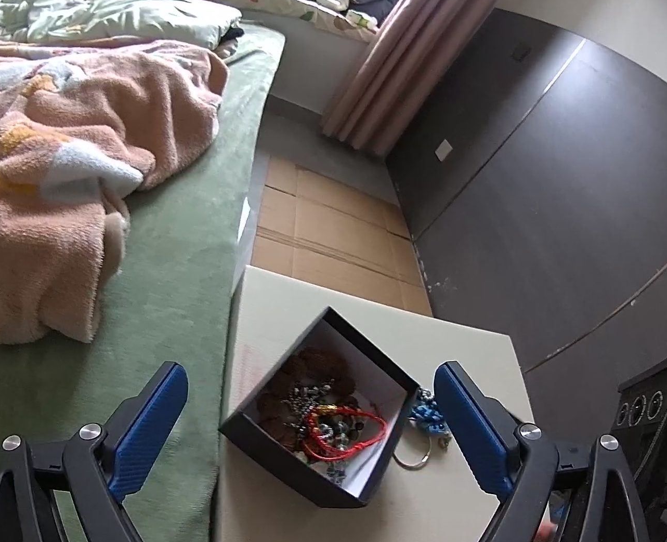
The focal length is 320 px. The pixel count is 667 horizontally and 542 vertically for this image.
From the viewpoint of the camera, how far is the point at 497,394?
38.0cm

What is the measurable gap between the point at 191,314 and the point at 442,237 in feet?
3.746

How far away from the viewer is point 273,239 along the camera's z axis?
3.288ft

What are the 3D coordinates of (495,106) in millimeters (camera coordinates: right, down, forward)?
(679, -674, 1073)

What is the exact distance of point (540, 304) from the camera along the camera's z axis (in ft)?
2.498

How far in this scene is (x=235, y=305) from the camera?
28.3cm

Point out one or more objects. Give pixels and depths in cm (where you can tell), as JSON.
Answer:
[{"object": "metal ring", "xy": [410, 455]}, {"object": "black jewelry box", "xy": [322, 411], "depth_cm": 22.4}, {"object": "red cord bracelet", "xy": [348, 436]}, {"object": "pale table", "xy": [461, 344], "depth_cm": 40.7}]

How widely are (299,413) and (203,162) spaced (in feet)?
1.059

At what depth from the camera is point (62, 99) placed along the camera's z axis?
20.1 cm

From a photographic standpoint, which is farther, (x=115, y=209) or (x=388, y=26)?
(x=388, y=26)

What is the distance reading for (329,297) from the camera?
0.339 m

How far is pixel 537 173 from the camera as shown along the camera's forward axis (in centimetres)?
85.8

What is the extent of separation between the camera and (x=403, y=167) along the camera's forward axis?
63.94 inches

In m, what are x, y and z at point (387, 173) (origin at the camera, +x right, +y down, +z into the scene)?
(0.313, -0.551, 1.751)

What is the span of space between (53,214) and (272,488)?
9.89 inches

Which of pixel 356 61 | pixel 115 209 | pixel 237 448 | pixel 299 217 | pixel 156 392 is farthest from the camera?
pixel 356 61

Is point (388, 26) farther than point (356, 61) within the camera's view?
No

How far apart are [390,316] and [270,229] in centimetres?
73.4
